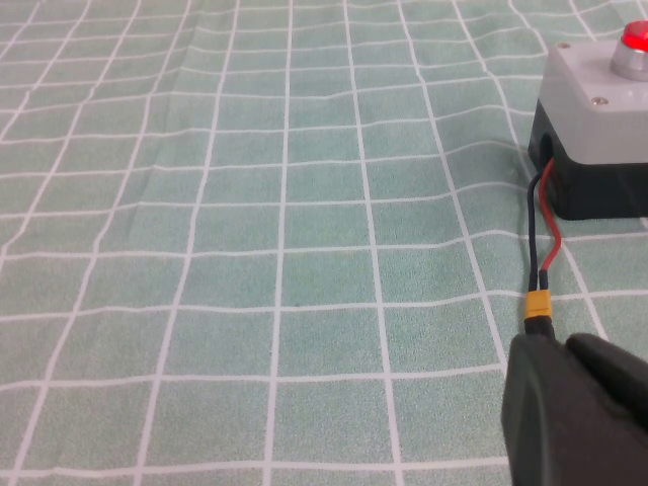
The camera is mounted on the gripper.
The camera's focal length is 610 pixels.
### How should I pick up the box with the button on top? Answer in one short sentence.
Grip it by its sides, without pressing the button or tugging the wires.

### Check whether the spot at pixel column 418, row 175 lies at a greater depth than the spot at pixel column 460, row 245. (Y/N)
Y

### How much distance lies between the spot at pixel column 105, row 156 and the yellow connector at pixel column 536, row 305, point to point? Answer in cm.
30.9 cm

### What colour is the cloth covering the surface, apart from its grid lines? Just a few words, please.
Pale grey-green

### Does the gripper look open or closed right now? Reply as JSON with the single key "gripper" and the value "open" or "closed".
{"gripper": "closed"}

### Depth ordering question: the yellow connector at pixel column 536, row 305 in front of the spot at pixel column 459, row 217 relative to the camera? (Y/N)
Y

